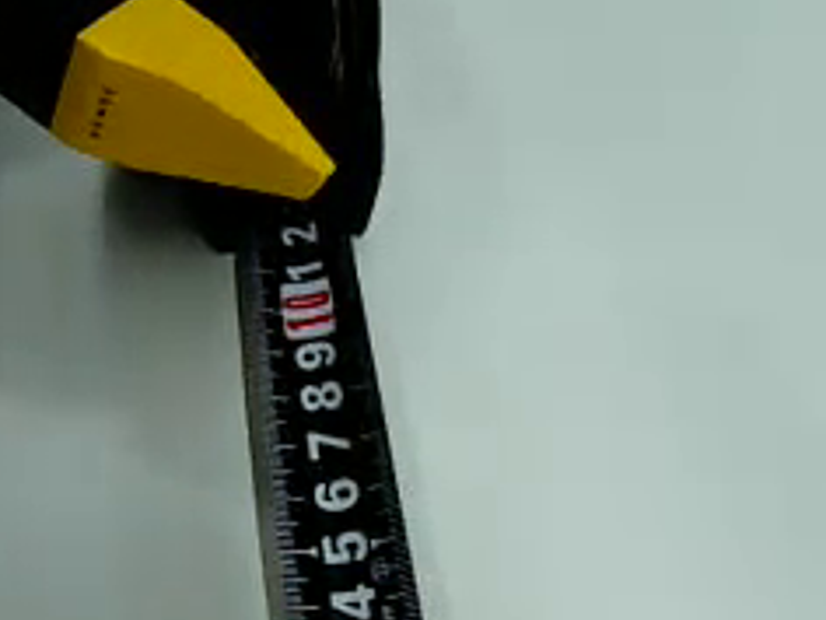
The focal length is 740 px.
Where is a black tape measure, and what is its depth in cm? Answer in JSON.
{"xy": [334, 537], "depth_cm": 11.9}
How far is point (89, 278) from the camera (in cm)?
16.3
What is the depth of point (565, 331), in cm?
16.0
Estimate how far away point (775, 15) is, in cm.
21.1
